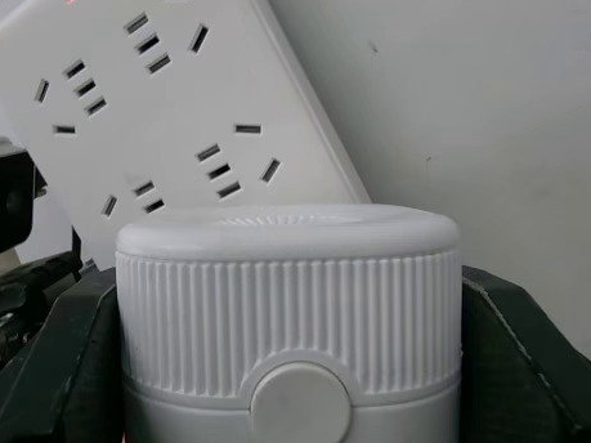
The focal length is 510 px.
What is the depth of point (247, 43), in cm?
14.1
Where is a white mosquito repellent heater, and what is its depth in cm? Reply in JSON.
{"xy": [291, 332], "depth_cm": 7.0}
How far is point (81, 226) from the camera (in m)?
0.17
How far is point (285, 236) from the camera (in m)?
0.07
